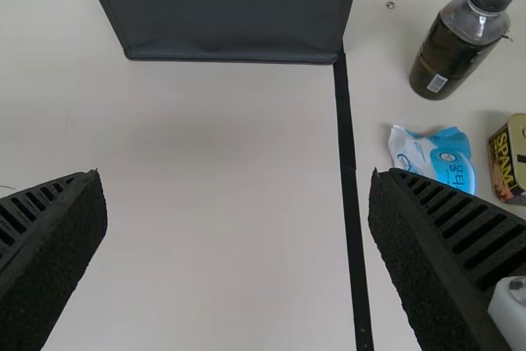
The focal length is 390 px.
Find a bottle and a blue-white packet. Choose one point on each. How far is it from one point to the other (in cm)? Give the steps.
Bottle: at (468, 28), depth ≈ 42.0 cm
Blue-white packet: at (439, 155), depth ≈ 42.9 cm
Gap in the image plane ≈ 14.3 cm
Depth gap = 42.9 - 42.0 = 0.9 cm
Straight-line distance = sqrt(gap in the image plane^2 + depth gap^2) = sqrt(14.3^2 + 0.9^2) = 14.3 cm
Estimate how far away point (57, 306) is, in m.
0.085
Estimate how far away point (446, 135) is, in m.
0.476
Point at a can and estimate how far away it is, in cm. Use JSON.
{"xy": [525, 155], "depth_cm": 44.6}
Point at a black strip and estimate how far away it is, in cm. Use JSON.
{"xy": [341, 91], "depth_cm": 53.0}
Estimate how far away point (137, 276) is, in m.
0.418
